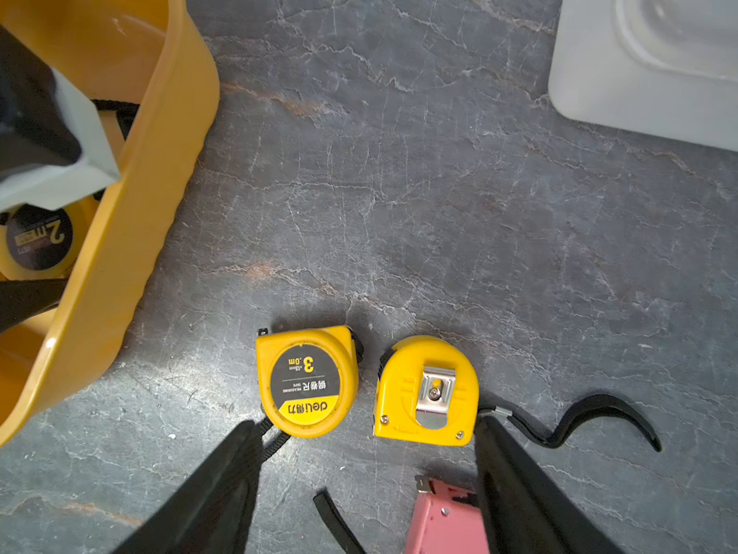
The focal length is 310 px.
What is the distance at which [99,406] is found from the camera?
0.198 m

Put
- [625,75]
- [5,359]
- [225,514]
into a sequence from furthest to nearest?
[5,359] → [625,75] → [225,514]

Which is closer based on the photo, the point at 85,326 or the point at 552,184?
the point at 85,326

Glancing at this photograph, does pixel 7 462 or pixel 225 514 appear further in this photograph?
pixel 7 462

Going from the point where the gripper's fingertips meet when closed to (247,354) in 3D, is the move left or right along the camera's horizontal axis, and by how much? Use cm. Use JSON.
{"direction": "left", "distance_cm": 7.8}

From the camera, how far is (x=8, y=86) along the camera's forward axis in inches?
3.15

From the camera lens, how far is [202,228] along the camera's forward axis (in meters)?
0.197

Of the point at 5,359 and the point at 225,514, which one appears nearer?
the point at 225,514

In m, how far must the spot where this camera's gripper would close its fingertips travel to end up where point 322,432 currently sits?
0.083

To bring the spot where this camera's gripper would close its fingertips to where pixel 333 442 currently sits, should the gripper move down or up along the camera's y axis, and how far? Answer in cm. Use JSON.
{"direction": "down", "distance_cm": 5.1}

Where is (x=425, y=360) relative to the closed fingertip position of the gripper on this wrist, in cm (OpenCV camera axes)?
(3.2, -0.4, 8.2)

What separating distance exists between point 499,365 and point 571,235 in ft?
0.298

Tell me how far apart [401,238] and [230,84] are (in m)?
0.144

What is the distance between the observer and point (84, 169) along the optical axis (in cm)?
10.3

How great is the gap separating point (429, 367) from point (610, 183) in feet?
0.532

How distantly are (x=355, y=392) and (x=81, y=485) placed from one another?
189 mm

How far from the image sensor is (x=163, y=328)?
198 millimetres

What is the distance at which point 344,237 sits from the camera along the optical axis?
19.9 cm

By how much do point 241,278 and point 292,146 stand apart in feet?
0.281

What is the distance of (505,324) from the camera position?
201 mm

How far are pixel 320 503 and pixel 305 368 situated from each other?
8.9 cm

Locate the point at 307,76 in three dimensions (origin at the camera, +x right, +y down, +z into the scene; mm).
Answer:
(-40, -121, 197)

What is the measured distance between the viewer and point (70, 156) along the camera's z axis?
0.097 metres

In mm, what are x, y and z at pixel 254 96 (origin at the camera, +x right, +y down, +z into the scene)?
(-74, -109, 197)

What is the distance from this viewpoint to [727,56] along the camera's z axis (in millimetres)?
125

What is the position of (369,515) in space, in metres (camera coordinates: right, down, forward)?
(0.000, 0.142, 0.203)

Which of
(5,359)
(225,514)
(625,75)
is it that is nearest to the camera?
(225,514)
